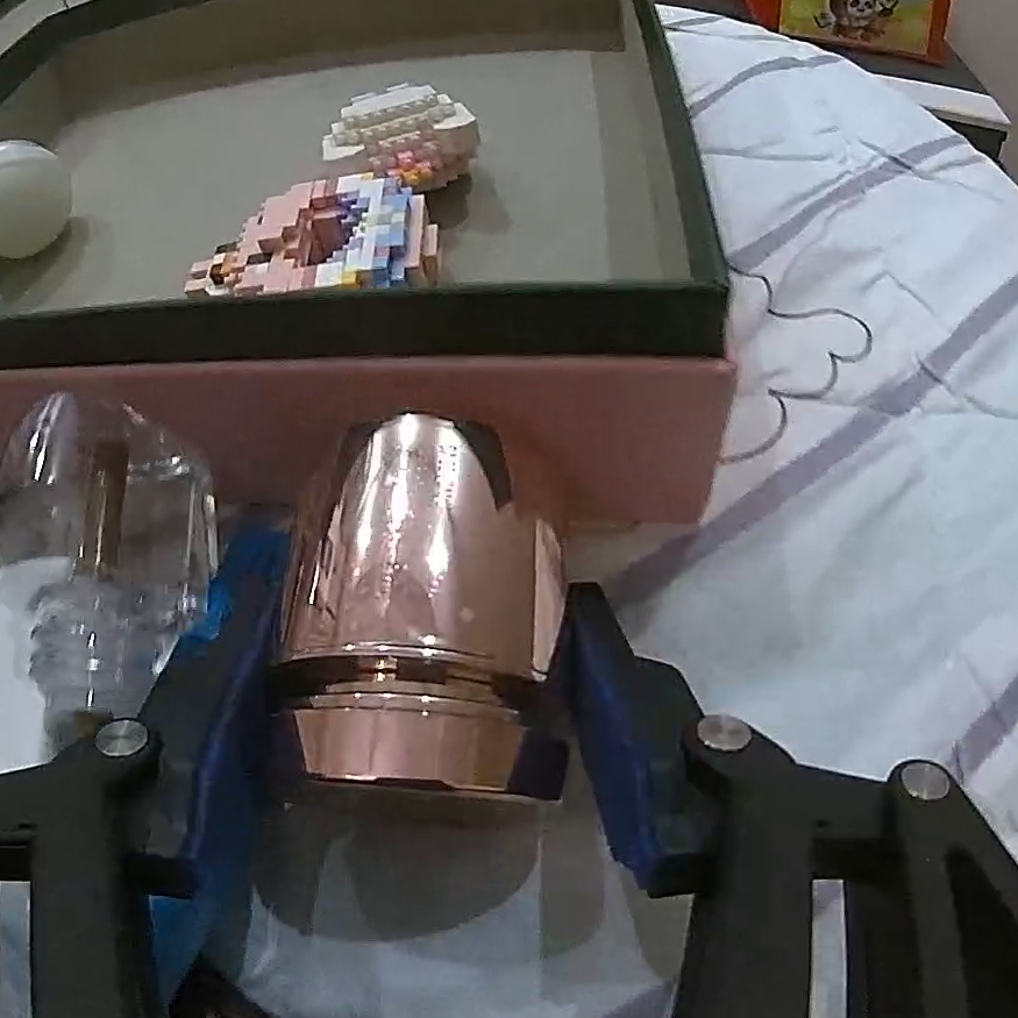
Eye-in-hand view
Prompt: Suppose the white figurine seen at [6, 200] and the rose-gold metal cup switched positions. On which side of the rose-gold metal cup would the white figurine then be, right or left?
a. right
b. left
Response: a. right

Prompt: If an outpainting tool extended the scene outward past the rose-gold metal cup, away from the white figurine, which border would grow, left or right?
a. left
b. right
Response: b. right

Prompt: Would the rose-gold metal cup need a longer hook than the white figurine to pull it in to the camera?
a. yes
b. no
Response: b. no

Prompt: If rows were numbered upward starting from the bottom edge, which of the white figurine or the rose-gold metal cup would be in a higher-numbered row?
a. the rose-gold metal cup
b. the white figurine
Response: b. the white figurine

